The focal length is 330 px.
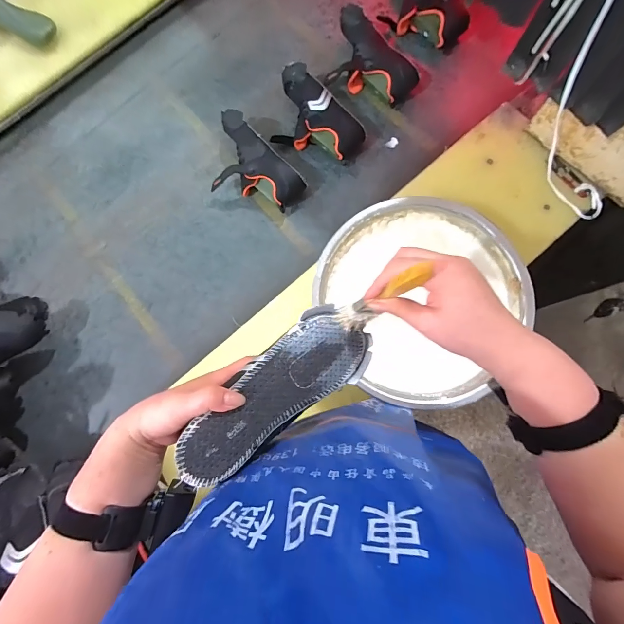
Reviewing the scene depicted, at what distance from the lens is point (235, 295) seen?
2.260 feet

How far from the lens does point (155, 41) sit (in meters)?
0.81

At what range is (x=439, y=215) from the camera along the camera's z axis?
56.5 cm

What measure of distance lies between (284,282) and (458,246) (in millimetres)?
339

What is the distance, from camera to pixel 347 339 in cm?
37.1

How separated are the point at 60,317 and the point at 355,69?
840 millimetres

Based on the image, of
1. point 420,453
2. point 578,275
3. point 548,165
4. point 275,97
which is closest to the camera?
point 420,453

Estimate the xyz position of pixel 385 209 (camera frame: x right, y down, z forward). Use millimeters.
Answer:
(123, -174, 555)

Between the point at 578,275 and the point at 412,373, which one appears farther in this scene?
the point at 578,275

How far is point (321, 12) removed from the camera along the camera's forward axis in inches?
32.30

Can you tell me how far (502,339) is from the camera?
25.8cm

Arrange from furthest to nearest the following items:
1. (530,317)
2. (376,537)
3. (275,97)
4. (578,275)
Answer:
(578,275) → (275,97) → (530,317) → (376,537)

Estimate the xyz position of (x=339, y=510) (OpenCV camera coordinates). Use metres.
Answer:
(0.019, 0.133, 0.221)

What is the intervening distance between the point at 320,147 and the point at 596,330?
1.37 m

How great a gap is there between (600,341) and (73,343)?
5.947ft

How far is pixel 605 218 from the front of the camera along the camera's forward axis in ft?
3.37

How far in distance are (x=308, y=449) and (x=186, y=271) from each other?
51.1cm

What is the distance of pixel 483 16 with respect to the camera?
30.28 inches

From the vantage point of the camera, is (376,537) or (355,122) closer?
(376,537)

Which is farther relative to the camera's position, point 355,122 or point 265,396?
point 355,122

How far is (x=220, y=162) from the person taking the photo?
755mm

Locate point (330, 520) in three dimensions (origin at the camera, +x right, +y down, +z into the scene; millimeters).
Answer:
(11, 131, 207)

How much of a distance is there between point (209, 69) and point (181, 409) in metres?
0.84
